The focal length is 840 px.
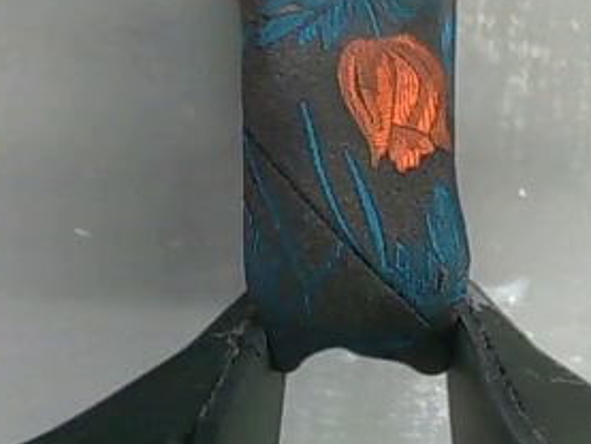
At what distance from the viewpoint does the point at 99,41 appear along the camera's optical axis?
0.159 meters

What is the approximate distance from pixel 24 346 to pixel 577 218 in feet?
0.385

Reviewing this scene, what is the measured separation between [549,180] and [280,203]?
0.063 meters

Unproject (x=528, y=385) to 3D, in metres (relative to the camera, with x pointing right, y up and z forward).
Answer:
(0.027, -0.019, 0.095)

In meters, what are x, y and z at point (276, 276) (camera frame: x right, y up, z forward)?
(-0.003, -0.008, 0.127)

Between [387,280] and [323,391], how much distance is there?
61 mm

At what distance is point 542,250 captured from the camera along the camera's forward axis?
0.165m

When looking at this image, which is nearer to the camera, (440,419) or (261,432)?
(261,432)

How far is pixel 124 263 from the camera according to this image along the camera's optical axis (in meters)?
0.173

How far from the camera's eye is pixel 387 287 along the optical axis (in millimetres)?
125

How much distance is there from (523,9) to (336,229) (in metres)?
0.060

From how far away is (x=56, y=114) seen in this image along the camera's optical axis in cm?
16.4

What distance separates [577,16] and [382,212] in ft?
0.196

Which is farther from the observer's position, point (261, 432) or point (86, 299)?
point (86, 299)

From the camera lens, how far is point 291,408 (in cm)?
18.1

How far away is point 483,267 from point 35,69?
0.096 metres

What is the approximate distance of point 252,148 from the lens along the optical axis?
0.418 ft

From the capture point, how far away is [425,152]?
12.5cm

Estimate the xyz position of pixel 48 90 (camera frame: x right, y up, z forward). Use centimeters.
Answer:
(-4.7, 2.5, 16.3)

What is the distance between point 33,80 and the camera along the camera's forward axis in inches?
6.39
